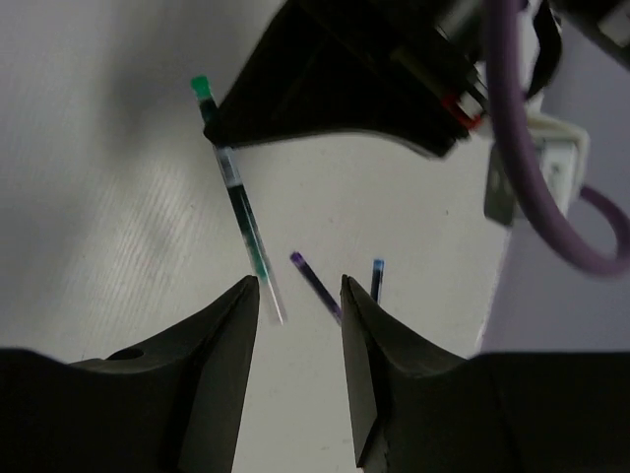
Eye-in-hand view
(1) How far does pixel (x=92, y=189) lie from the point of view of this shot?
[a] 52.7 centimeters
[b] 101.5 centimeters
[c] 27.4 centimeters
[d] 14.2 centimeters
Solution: [c] 27.4 centimeters
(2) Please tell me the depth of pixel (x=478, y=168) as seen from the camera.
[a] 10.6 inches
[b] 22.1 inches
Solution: [b] 22.1 inches
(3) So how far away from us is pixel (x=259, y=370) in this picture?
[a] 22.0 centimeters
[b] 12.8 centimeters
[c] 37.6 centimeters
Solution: [c] 37.6 centimeters
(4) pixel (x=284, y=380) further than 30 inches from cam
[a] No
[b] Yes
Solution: [a] No
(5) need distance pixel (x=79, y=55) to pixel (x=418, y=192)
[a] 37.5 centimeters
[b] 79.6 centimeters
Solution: [a] 37.5 centimeters
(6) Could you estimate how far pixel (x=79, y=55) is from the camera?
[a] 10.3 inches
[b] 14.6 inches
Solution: [a] 10.3 inches
